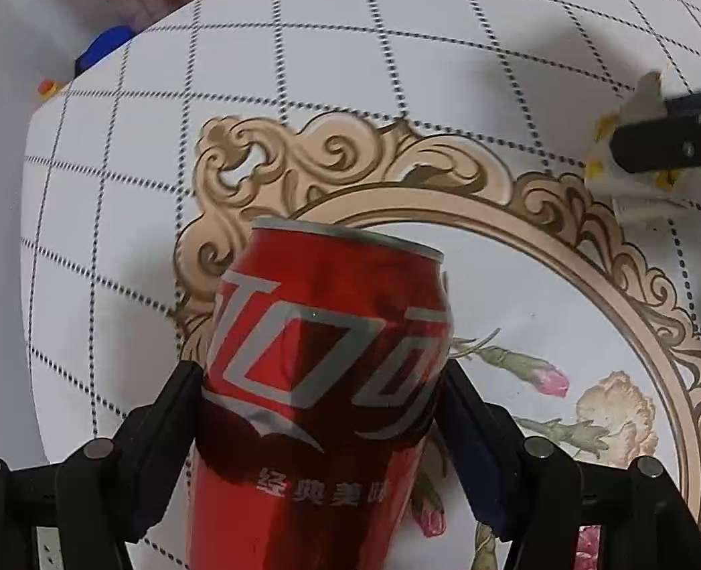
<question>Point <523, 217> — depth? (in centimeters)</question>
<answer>15.7 cm</answer>
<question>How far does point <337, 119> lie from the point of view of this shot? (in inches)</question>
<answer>7.2 in</answer>
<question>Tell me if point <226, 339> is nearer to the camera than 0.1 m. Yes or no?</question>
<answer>yes</answer>
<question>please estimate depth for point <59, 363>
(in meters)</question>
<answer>0.187 m</answer>
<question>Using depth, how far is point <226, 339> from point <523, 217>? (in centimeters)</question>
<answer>12.7 cm</answer>
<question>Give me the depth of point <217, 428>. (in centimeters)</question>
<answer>8.5 cm</answer>
